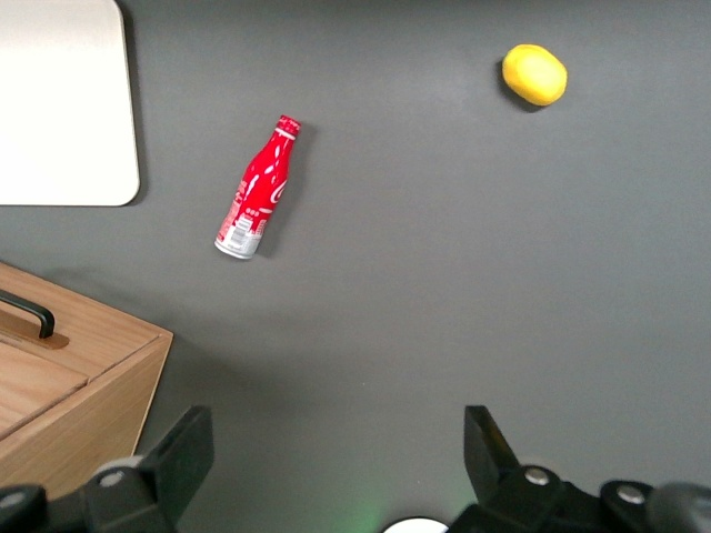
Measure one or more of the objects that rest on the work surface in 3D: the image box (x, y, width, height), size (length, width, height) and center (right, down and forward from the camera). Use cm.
- yellow lemon: [502, 44, 66, 61]; [7.9, 5.6, 4.6]; [21.3, -23.2, 51.7] cm
- red coca-cola bottle: [216, 115, 84, 145]; [18.9, 5.2, 4.0]; [-12.0, -10.2, 56.2] cm

